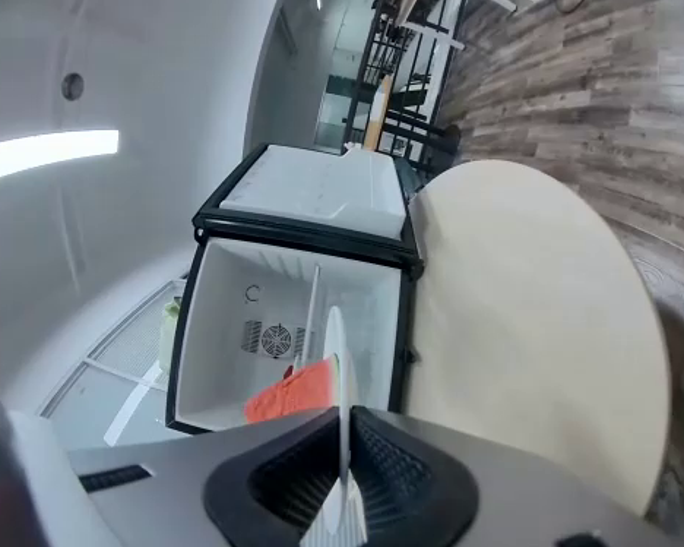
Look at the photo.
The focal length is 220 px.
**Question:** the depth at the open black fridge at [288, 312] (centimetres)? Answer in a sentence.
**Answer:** The camera sees the open black fridge at [288, 312] at a depth of 61.6 centimeters.

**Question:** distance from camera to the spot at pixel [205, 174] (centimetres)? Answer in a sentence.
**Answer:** In camera coordinates, the spot at pixel [205, 174] has a depth of 242.0 centimeters.

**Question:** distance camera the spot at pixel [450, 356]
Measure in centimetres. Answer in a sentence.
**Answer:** From the lens, the spot at pixel [450, 356] is about 31.1 centimeters away.

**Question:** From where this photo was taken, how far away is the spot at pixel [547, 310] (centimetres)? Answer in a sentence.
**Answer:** In camera coordinates, the spot at pixel [547, 310] has a depth of 16.7 centimeters.

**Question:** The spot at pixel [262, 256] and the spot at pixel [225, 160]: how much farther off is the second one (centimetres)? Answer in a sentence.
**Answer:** The extra depth of the spot at pixel [225, 160] over the spot at pixel [262, 256] is 190.5 centimeters.

